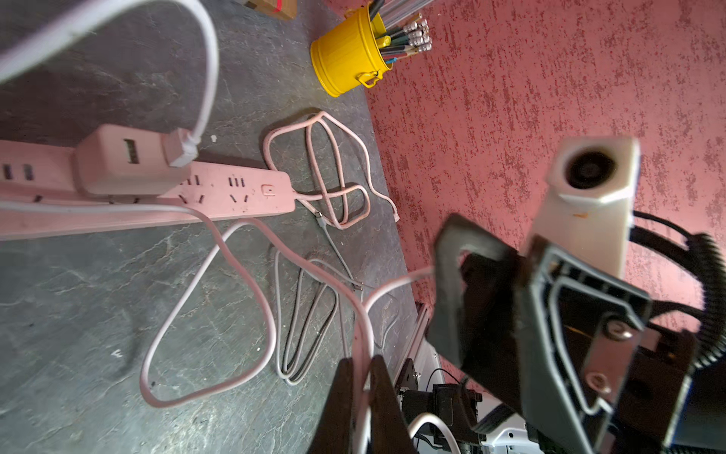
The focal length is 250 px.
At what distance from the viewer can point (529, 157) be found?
0.59 meters

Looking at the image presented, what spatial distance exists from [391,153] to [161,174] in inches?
24.90

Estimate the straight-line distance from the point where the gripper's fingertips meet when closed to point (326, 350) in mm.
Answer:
275

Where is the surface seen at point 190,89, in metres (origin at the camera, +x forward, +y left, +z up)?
(0.241, 0.160, 0.120)

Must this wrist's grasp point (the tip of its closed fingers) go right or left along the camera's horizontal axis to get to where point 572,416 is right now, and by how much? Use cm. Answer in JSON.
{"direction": "right", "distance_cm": 6.9}

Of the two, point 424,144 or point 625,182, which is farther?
point 424,144

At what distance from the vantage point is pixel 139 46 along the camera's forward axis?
0.21m

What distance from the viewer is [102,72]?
0.18 metres

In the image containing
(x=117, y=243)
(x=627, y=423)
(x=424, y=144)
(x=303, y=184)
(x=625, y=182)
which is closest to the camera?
(x=627, y=423)

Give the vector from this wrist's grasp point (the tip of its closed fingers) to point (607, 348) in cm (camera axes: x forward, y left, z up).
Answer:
(0.3, -9.5, 0.6)

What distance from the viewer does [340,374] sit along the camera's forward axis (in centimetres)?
8.4

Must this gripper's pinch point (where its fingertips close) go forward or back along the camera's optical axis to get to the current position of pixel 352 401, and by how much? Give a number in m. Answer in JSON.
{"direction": "back", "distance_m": 0.017}

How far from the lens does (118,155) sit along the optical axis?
127 millimetres

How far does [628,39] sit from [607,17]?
0.06 m

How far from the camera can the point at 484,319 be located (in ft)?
0.43

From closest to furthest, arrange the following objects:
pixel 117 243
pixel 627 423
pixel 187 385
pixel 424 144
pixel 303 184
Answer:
pixel 627 423 → pixel 117 243 → pixel 187 385 → pixel 303 184 → pixel 424 144

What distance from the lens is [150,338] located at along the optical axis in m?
0.18

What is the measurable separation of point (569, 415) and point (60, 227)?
24.0 centimetres

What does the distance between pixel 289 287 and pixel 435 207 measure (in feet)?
1.64

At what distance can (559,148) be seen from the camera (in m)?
0.15

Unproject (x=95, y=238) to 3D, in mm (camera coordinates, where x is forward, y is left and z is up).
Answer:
(166, 173, -8)

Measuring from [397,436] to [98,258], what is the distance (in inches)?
8.23

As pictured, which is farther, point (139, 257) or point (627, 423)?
point (139, 257)

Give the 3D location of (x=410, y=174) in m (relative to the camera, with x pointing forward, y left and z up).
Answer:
(0.708, -0.140, 0.130)

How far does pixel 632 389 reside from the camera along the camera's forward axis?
0.11m

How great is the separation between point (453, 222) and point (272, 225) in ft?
0.82

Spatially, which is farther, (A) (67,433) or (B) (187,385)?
(B) (187,385)
